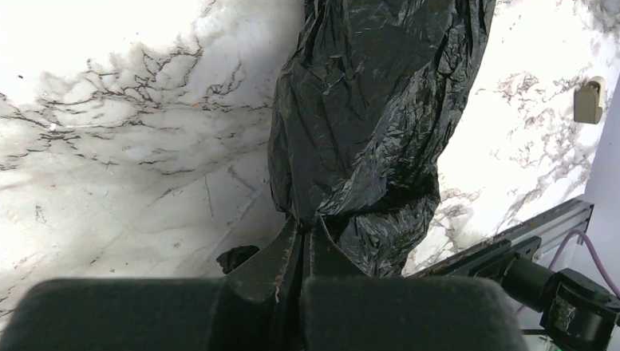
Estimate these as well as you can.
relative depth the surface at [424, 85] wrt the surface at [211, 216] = -4 centimetres
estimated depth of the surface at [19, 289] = 18 centimetres
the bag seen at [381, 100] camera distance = 17 centimetres
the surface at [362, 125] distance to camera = 16 centimetres
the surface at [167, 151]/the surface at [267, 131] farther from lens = The surface at [267, 131]
